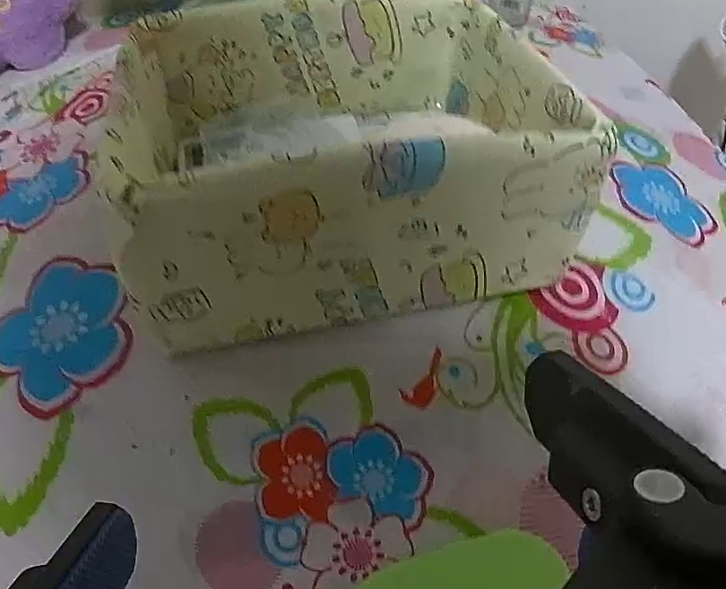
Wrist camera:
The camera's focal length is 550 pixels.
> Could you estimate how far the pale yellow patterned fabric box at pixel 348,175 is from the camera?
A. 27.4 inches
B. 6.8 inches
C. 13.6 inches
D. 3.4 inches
B
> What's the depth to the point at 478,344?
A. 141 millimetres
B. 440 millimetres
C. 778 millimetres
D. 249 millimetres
D
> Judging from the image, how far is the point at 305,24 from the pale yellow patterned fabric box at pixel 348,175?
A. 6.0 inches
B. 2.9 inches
A
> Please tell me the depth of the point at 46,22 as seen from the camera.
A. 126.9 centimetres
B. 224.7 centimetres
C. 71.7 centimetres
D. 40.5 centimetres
D
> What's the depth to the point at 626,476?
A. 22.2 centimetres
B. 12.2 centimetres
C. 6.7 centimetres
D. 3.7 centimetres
C
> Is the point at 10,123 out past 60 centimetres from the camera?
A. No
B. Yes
A
